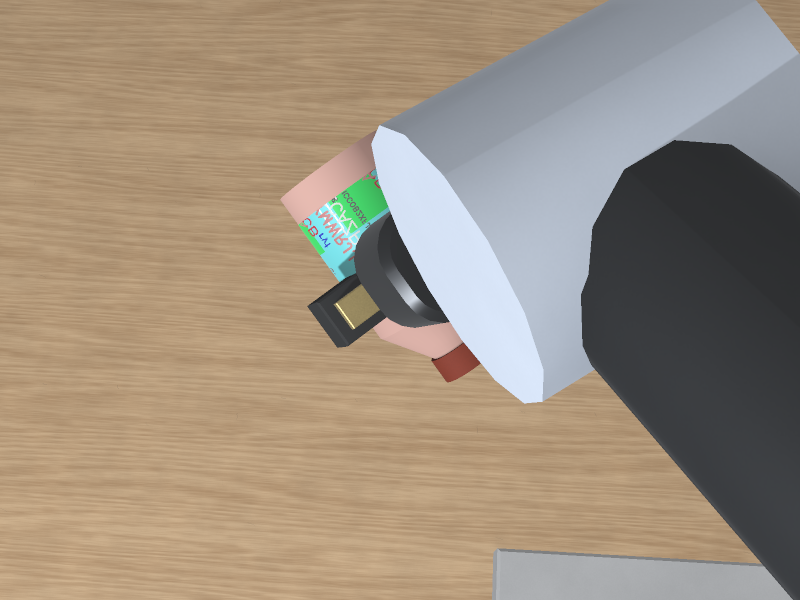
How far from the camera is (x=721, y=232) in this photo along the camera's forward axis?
0.813 ft

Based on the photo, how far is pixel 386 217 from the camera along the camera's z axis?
0.436 meters

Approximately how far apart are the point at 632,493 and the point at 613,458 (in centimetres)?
5.3

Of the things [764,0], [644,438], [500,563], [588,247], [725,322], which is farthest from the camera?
[764,0]

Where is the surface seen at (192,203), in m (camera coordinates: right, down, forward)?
(-0.303, -0.141, 1.600)

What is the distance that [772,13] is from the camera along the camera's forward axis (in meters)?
1.716

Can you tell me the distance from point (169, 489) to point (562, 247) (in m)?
1.282

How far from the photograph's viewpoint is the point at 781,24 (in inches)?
67.32

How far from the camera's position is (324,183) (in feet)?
1.659

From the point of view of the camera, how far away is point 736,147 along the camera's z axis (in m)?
0.274

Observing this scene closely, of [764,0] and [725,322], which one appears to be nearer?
[725,322]

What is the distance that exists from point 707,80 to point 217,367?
51.21 inches

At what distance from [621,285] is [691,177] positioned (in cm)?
3.1

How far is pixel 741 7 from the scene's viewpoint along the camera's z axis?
28.1cm

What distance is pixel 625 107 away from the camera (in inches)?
10.69

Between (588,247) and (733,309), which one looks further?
(588,247)

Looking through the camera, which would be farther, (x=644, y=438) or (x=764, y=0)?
(x=764, y=0)

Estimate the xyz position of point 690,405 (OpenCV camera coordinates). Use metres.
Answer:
(0.064, 0.023, 0.241)

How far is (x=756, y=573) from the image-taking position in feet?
2.228

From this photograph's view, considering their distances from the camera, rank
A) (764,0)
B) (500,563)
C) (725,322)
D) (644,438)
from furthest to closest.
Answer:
1. (764,0)
2. (644,438)
3. (500,563)
4. (725,322)

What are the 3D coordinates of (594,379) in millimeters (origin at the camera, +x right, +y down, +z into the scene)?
(271, 111, 1526)

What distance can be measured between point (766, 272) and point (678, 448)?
45 millimetres

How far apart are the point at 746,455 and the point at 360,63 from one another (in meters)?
1.507
